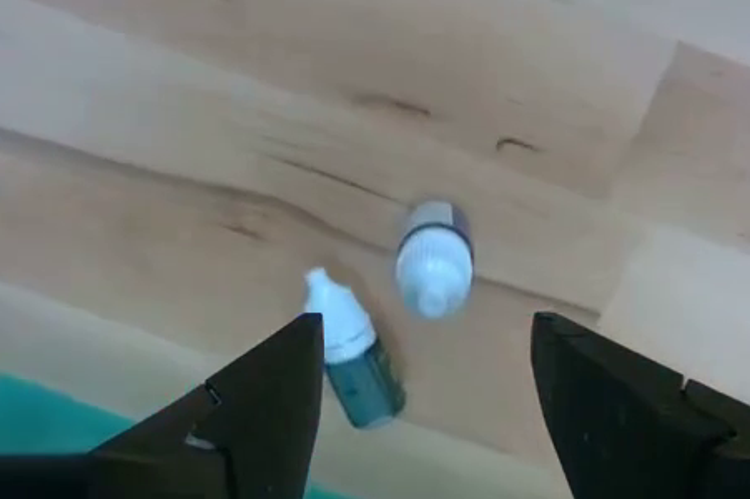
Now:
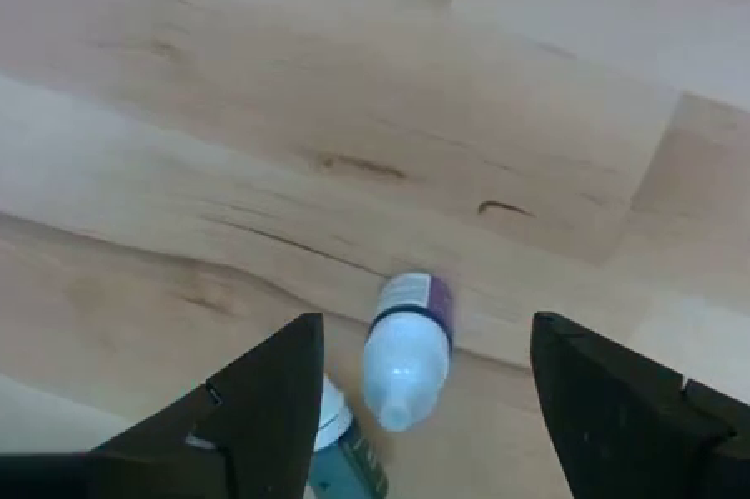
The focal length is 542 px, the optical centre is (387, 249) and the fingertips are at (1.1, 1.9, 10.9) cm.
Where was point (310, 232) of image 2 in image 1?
[343, 164]
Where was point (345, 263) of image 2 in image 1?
[373, 194]
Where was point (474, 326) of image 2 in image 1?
[489, 252]
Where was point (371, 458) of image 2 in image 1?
[393, 372]
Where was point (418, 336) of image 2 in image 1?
[445, 247]
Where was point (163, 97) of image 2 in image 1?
[214, 37]
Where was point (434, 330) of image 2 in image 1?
[459, 242]
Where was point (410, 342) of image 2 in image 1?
[438, 251]
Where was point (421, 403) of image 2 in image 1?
[453, 296]
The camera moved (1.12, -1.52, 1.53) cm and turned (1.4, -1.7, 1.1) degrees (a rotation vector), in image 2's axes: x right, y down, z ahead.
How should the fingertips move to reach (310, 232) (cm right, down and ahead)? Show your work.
In image 1: (343, 164)
Lens distortion: small
With the camera's turn undone = (343, 164) rotated by (-1.4, 1.7, -1.1) degrees = (358, 178)
Disparity in y = 178 - 232 = -54 px
Pixels from centre = 178 - 249 = -71 px
Depth = (focal length * move down - pixels from centre * move ahead) / disparity = (542 * (-1.52) - (-71) * 1.53) / (-54) = (-823.84 - (-108.63)) / (-54) = -715.21 / (-54) = 13.2 cm
Right of the camera = (x - centre x) * depth / focal length = (310 - 387) * 13.2 / 542 = -1.9 cm
Down from the camera = (y - centre y) * depth / focal length = (232 - 249) * 13.2 / 542 = -0.4 cm
From the fingertips = (right, down, depth) - fingertips = (-1.9, -0.4, 13.2) - (1.1, 1.9, 10.9) = (-3.0, -2.3, 2.3) cm
Between the fingers? no
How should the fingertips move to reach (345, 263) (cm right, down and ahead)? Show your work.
In image 1: (373, 194)
Lens distortion: small
With the camera's turn undone = (373, 194) rotated by (-1.4, 1.7, -1.1) degrees = (388, 207)
Disparity in y = 207 - 263 = -56 px
Pixels from centre = 207 - 249 = -42 px
Depth = (focal length * move down - pixels from centre * move ahead) / disparity = (542 * (-1.52) - (-42) * 1.53) / (-56) = (-823.84 - (-64.26)) / (-56) = -759.58 / (-56) = 13.6 cm
Right of the camera = (x - centre x) * depth / focal length = (345 - 387) * 13.6 / 542 = -1.1 cm
Down from the camera = (y - centre y) * depth / focal length = (263 - 249) * 13.6 / 542 = 0.4 cm
From the fingertips = (right, down, depth) - fingertips = (-1.1, 0.4, 13.6) - (1.1, 1.9, 10.9) = (-2.2, -1.5, 2.7) cm
Between the fingers? no
